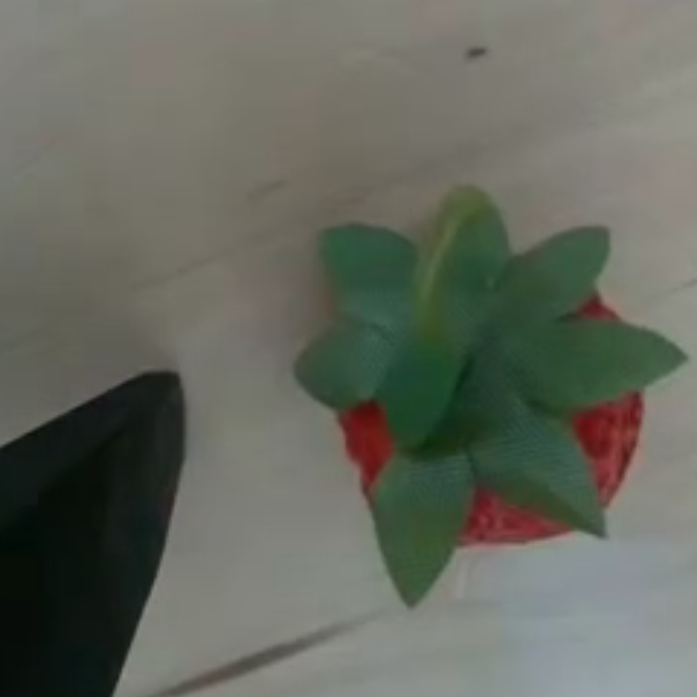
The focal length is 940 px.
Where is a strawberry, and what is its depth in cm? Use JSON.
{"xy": [489, 390], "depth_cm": 9.4}
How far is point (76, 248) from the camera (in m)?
0.10
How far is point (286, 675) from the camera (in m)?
0.12
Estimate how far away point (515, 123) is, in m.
0.11
